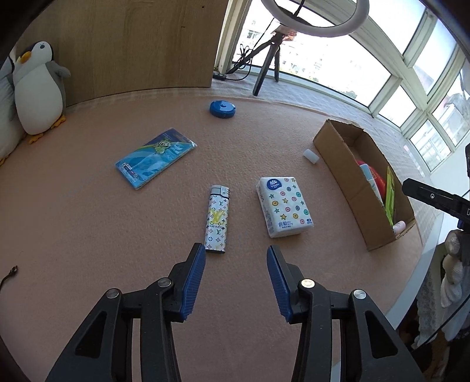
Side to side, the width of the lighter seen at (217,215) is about 0.022 m.
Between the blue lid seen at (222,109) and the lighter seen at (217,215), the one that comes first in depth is the lighter.
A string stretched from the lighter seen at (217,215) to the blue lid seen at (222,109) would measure 0.214 m.
